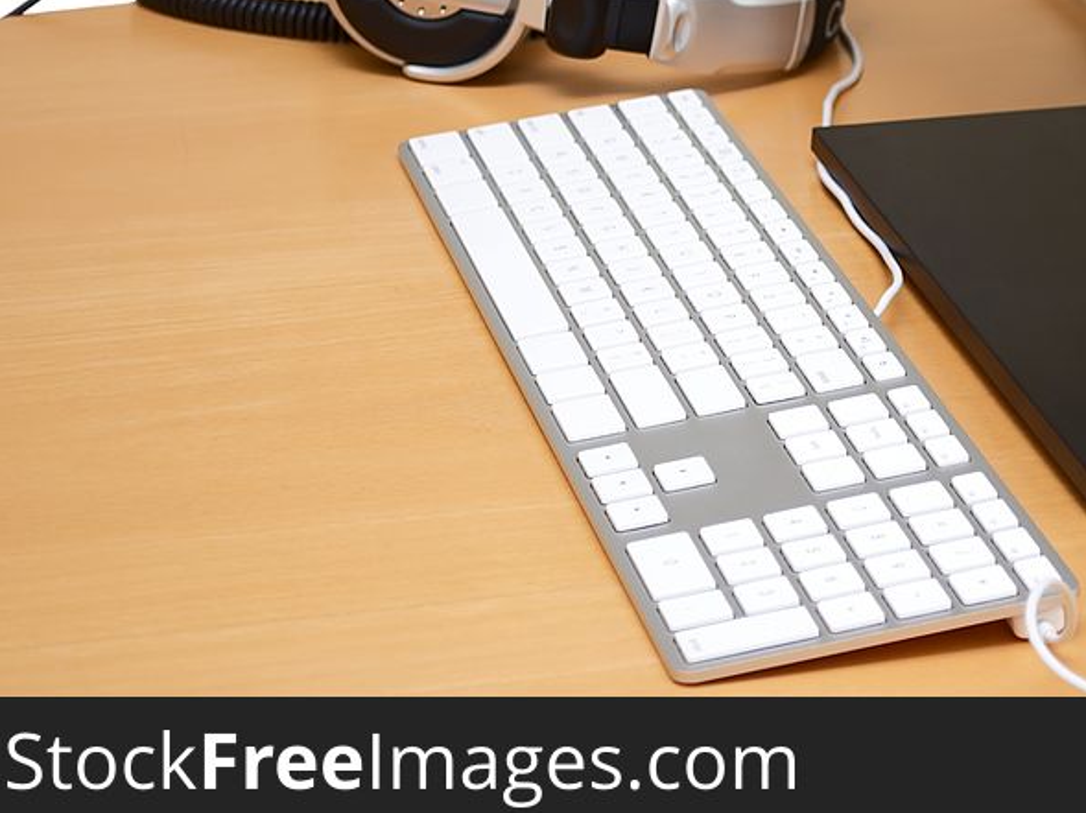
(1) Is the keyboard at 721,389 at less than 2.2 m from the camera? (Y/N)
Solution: Y
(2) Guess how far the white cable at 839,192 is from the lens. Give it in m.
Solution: approx. 1.35 m
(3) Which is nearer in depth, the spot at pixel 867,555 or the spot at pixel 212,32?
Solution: the spot at pixel 867,555
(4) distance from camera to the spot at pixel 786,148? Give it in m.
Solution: approx. 1.40 m
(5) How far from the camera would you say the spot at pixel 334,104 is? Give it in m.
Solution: approx. 1.43 m
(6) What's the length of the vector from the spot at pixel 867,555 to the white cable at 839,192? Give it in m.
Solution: approx. 0.26 m
